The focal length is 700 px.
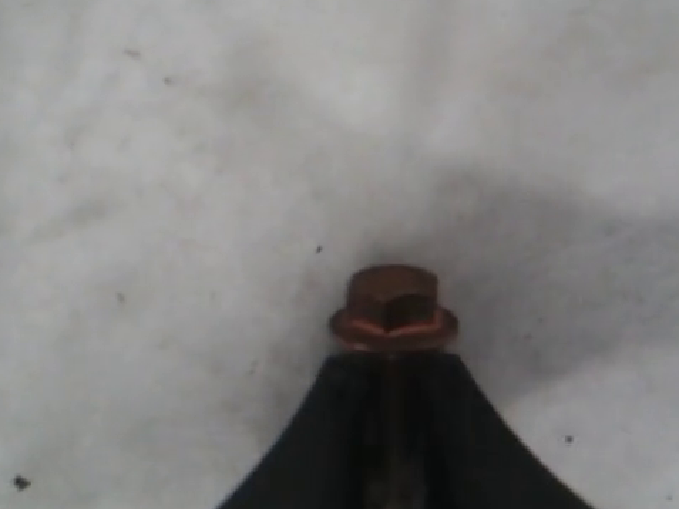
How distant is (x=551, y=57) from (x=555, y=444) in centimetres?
6.6

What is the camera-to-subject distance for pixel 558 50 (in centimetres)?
10.9

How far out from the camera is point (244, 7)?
105mm

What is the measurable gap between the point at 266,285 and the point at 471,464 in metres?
0.047

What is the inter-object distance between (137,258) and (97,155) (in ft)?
0.055

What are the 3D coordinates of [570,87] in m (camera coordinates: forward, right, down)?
(0.110, 0.037, -0.027)

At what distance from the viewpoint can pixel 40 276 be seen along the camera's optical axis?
0.113 metres

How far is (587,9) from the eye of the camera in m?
0.108

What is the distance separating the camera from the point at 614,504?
126 mm

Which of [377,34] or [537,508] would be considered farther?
[377,34]

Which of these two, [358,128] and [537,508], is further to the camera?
[358,128]

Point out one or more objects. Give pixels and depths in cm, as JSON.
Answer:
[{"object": "copper-coloured hex-head bolt", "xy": [395, 314], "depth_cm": 10.9}]

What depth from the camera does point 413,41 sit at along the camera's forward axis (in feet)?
0.353

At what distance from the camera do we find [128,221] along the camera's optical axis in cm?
11.2

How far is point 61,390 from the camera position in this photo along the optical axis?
0.383 ft

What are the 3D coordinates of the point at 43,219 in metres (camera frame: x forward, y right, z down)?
(0.111, -0.045, -0.005)

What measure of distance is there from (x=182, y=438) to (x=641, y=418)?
3.09 inches
